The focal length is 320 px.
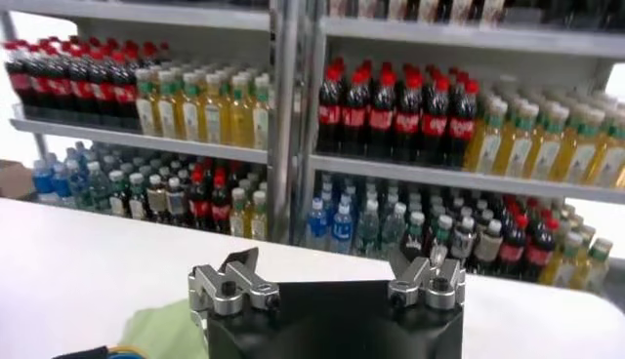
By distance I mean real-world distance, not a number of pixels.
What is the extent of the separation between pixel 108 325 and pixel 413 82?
804 mm

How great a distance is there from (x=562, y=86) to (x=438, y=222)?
65.7 centimetres

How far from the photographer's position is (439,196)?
1.08 meters

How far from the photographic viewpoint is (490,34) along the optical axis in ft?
2.44

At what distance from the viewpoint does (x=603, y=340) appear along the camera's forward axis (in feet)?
1.04

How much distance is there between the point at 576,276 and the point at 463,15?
79.2 centimetres

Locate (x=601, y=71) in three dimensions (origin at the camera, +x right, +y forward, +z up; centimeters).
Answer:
(91.9, 103.8, 36.1)

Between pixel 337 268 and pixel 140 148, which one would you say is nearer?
pixel 337 268

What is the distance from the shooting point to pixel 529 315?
339 millimetres

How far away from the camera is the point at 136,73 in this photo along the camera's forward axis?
3.083ft

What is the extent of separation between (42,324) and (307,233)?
0.78 m

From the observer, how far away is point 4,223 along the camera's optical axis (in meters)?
0.42

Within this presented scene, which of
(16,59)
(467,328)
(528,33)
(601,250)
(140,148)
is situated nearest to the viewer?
(467,328)

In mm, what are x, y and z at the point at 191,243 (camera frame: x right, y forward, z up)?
(-158, 409, -76)

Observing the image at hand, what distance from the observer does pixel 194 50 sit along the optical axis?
1201 mm

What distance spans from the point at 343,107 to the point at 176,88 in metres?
0.50

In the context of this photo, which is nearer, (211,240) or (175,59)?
(211,240)

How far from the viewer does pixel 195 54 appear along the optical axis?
1206 millimetres

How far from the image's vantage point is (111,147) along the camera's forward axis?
1.22m

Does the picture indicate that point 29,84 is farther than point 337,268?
Yes

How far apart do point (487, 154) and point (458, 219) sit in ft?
0.73

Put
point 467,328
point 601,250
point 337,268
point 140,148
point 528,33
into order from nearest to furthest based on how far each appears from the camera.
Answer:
point 467,328 → point 337,268 → point 528,33 → point 601,250 → point 140,148

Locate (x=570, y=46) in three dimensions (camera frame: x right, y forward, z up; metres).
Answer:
(0.582, 0.734, 0.314)
